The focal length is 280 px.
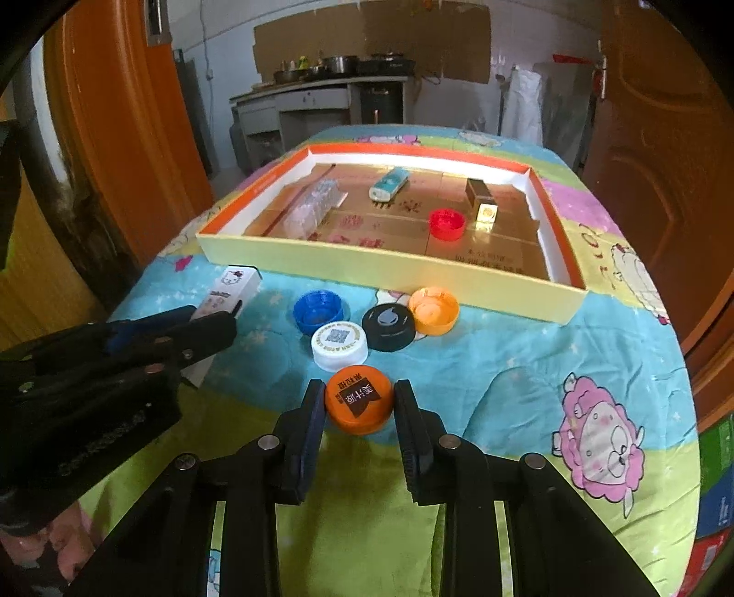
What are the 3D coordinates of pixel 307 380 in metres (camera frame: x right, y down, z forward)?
(-0.031, 0.037, 0.152)

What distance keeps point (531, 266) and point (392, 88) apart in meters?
1.684

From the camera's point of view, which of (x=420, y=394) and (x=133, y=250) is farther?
(x=133, y=250)

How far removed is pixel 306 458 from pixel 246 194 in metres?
0.267

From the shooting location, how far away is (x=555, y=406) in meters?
0.125

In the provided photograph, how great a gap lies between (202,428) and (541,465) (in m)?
0.161

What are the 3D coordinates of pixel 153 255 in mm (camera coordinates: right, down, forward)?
(-239, -68, 256)

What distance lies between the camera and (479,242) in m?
0.217

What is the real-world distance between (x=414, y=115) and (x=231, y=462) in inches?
82.38

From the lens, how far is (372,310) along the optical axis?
6.56 inches

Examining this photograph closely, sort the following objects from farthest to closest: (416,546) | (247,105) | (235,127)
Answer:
(235,127), (247,105), (416,546)

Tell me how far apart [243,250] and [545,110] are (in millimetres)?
1823

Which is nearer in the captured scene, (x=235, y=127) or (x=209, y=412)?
(x=209, y=412)

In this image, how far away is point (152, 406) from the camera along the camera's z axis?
6.1cm

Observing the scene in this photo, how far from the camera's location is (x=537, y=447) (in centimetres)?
11.2

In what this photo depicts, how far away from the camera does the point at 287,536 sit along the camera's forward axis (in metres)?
0.097

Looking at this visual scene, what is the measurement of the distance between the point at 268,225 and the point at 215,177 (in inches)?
107.75

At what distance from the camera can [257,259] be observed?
20.5 centimetres

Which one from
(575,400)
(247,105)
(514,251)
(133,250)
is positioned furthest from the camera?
(247,105)

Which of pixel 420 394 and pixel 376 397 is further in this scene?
pixel 420 394

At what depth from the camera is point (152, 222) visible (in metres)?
0.245

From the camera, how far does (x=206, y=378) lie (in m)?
0.155

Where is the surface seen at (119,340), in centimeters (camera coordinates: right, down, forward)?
(-11.8, 1.2, 9.9)
